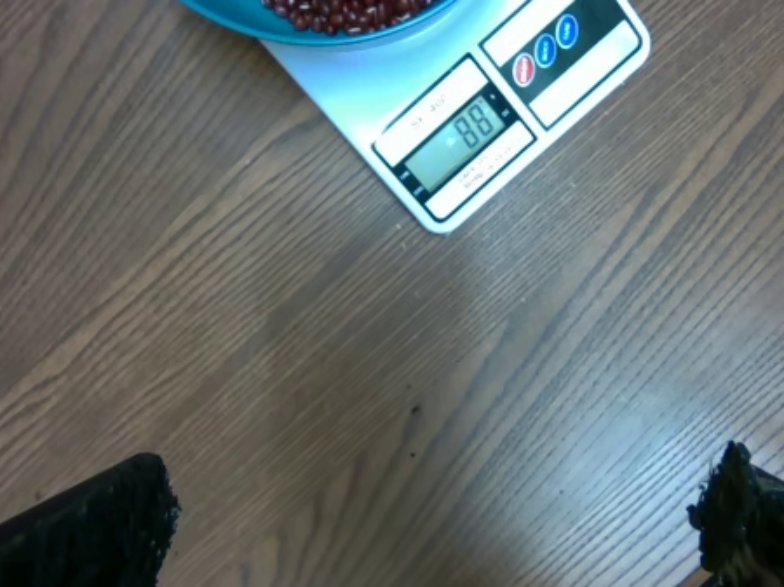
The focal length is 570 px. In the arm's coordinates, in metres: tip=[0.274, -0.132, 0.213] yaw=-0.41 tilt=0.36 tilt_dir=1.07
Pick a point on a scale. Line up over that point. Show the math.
Scale: pixel (450, 100)
Going straight down, the gripper lands at: (434, 307)
Offset right in the picture ≈ 0.008 m
Offset up in the picture ≈ 0.108 m
Picture right, in the arm's axes = (cos(yaw), sin(yaw)) = (cos(-0.41), sin(-0.41)) = (0.917, -0.399)
Picture up, in the arm's axes = (-sin(yaw), cos(yaw)) = (0.399, 0.917)
Move = offset right × picture right + offset up × picture up = 0.008 × (0.917, -0.399) + 0.108 × (0.399, 0.917) = (0.050, 0.096) m
Target = tip + move = (0.274, -0.132) + (0.050, 0.096) = (0.324, -0.036) m
Distance to move = √(0.050² + 0.096²) = 0.108 m
Lined up before moving (within 0.02 m)? 0.108 ≥ 0.02, so no
